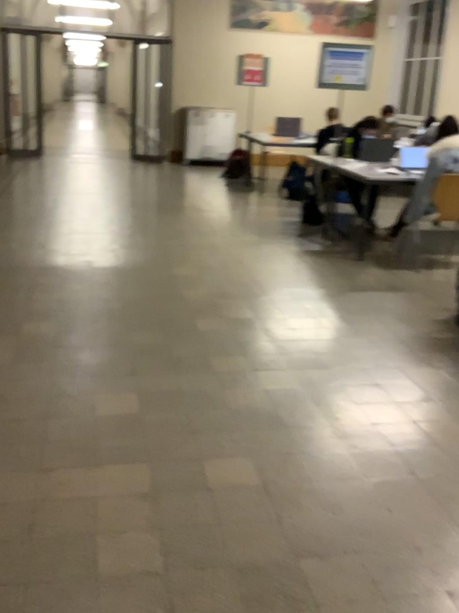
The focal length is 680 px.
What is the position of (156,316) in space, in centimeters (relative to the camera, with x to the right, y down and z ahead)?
(-44, 6, 411)

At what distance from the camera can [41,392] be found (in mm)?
3076

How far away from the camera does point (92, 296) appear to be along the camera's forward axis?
435 cm

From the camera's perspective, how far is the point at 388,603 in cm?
199

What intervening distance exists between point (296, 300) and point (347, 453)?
194cm

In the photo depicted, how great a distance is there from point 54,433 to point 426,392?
1761 millimetres

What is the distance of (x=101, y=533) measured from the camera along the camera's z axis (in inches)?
86.2

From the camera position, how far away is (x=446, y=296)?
4857 mm

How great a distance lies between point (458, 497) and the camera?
251 centimetres

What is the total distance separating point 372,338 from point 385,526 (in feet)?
5.90

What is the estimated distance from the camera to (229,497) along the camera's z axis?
2.41 metres

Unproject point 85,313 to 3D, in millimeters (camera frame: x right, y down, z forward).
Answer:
(-854, 37, 4071)

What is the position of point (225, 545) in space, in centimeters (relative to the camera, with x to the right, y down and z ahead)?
(-1, 74, 218)

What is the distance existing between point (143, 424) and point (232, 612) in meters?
1.08

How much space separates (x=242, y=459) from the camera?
8.72 feet

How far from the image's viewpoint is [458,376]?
140 inches
